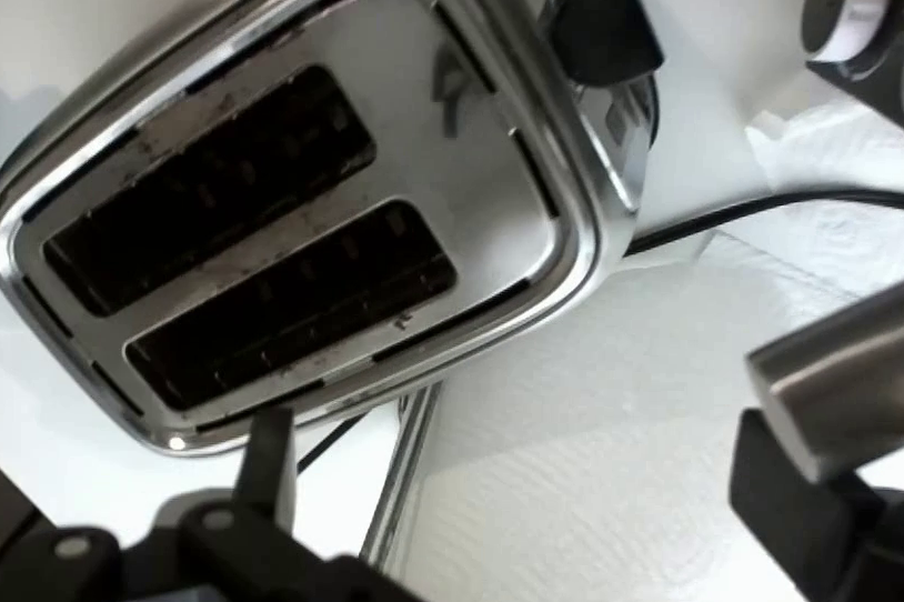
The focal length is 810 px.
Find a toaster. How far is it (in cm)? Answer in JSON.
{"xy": [321, 193], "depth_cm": 26.9}
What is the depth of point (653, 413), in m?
0.370
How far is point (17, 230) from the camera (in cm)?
30.0
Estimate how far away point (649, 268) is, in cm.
44.5
